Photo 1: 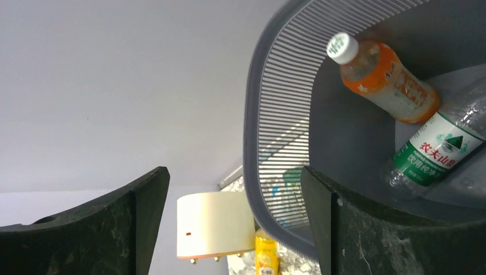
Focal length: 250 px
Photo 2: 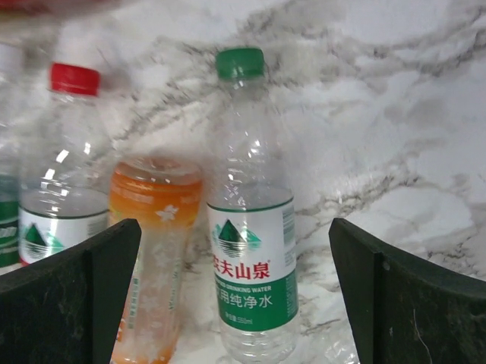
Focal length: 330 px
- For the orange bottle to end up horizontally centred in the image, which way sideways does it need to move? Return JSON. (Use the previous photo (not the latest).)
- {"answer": "left"}
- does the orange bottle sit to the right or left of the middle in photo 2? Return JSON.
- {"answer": "left"}
